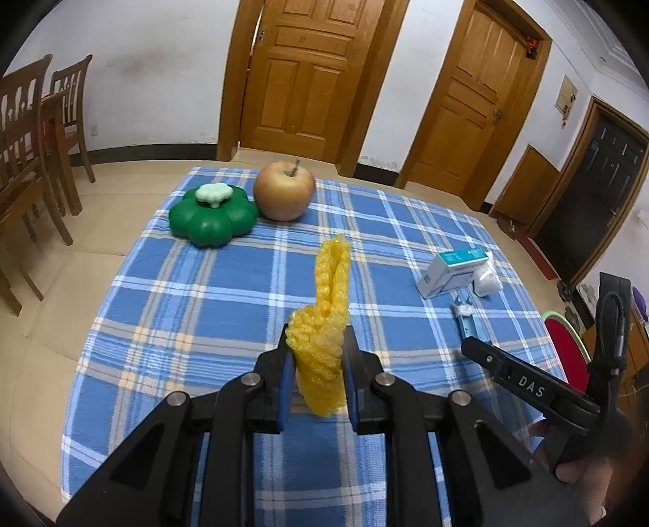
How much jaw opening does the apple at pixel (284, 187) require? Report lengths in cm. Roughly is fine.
The apple at pixel (284, 187): about 7 cm.
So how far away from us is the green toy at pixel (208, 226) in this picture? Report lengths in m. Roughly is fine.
0.21 m from the camera.
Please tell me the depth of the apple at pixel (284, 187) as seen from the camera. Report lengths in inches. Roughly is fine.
Estimated at 10 in.
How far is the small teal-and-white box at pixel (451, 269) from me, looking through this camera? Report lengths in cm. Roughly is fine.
That's 22 cm.
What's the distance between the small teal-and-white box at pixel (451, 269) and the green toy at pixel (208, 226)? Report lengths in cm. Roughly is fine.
approx 24 cm
